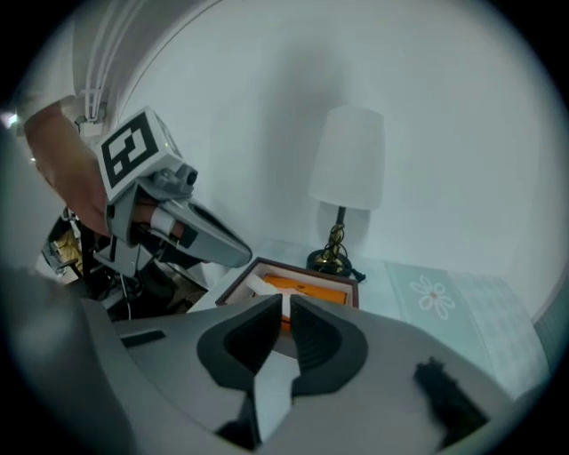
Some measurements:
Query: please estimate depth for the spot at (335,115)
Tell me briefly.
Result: In camera coordinates, the spot at (335,115) has a depth of 183 mm.
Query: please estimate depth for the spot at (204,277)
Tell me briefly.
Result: In camera coordinates, the spot at (204,277) has a depth of 925 mm.
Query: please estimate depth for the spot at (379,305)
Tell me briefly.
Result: In camera coordinates, the spot at (379,305) has a depth of 253 mm.
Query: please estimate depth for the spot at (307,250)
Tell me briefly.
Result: In camera coordinates, the spot at (307,250) has a depth of 451 mm.
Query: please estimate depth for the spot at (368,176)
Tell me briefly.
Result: In camera coordinates, the spot at (368,176) has a depth of 193 mm.
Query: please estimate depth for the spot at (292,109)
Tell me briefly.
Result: In camera coordinates, the spot at (292,109) has a depth of 323 mm.
